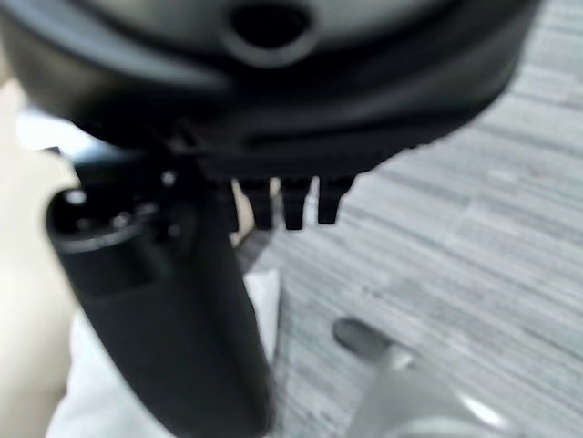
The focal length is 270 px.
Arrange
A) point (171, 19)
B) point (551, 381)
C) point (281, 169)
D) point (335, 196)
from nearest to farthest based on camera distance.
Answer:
1. point (171, 19)
2. point (281, 169)
3. point (335, 196)
4. point (551, 381)

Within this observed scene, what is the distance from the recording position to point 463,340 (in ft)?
1.74

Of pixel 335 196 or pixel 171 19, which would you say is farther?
pixel 335 196

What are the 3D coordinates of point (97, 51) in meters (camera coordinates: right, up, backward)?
(-0.028, 0.025, -0.039)

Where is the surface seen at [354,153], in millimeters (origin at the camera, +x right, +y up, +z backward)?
(14, 16, -59)

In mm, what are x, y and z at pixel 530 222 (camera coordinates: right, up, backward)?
(502, 13, -574)

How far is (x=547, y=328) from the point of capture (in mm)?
499

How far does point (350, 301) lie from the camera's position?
61.6 cm

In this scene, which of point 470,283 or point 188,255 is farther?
point 470,283

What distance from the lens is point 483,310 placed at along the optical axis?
1.768 feet

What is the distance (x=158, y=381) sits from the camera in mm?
62

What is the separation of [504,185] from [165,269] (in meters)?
0.76

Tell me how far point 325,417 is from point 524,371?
0.37m

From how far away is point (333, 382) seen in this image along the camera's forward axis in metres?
0.57

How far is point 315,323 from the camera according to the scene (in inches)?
24.58

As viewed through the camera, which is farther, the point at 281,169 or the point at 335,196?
the point at 335,196

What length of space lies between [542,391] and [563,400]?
3.2cm

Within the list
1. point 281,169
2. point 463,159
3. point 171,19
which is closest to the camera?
point 171,19

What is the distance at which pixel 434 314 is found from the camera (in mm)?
558

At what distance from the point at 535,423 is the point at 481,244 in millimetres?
324

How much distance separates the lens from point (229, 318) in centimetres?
6.3

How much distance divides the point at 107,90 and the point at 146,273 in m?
0.03

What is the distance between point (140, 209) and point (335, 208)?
0.290 feet
